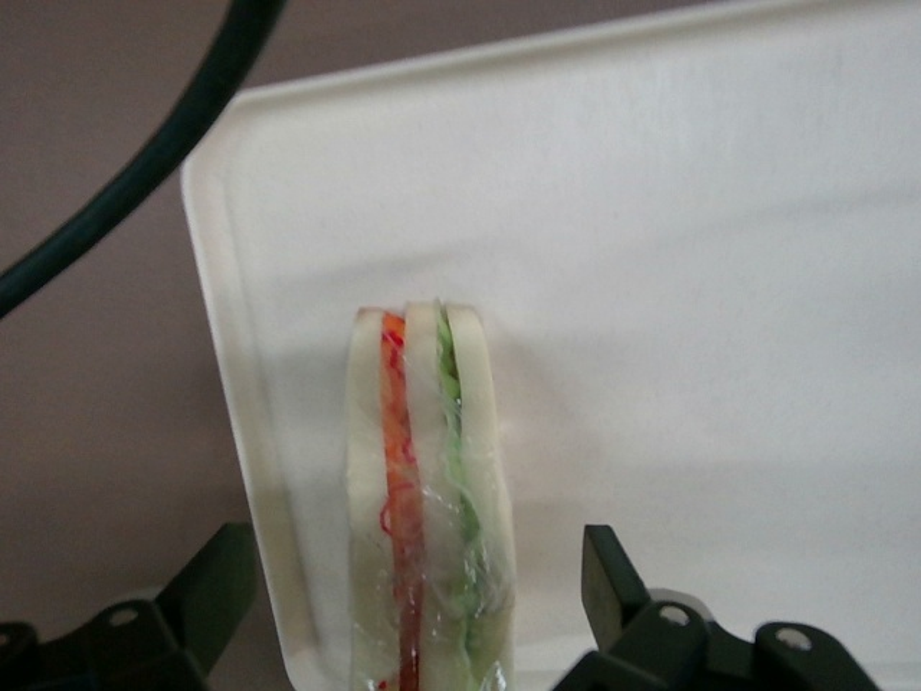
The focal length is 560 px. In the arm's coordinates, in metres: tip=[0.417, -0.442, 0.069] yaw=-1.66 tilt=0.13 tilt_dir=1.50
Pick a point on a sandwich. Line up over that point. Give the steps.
Sandwich: at (425, 491)
Going straight down, the gripper lands at: (430, 513)
Gap right in the image ≈ -0.002 m
Gap up in the image ≈ 0.006 m
Image right, in the arm's axes = (cos(yaw), sin(yaw)) = (cos(-1.66), sin(-1.66)) = (-0.089, -0.996)
Image up, in the arm's axes = (-sin(yaw), cos(yaw)) = (0.996, -0.089)
Move = gap right · image right + gap up · image up = -0.002 · (-0.089, -0.996) + 0.006 · (0.996, -0.089) = (0.006, 0.001) m
New position = tip + move = (0.417, -0.442) + (0.006, 0.001) = (0.423, -0.441) m
Distance to move = √(0.006² + 0.001²) = 0.006 m
Already lined up (within 0.02 m)? 0.006 < 0.02, so yes
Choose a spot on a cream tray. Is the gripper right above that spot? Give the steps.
Cream tray: at (691, 288)
Going straight down, the gripper lands at: (430, 513)
Gap right in the image ≈ 0.089 m
Gap up in the image ≈ 0.066 m
Image right, in the arm's axes = (cos(yaw), sin(yaw)) = (cos(-1.66), sin(-1.66)) = (-0.089, -0.996)
Image up, in the arm's axes = (-sin(yaw), cos(yaw)) = (0.996, -0.089)
Move = gap right · image right + gap up · image up = 0.089 · (-0.089, -0.996) + 0.066 · (0.996, -0.089) = (0.058, -0.095) m
New position = tip + move = (0.417, -0.442) + (0.058, -0.095) = (0.475, -0.537) m
Distance to move = √(0.058² + (-0.095)²) = 0.111 m
Lined up (within 0.02 m)? 0.111 ≥ 0.02, so no
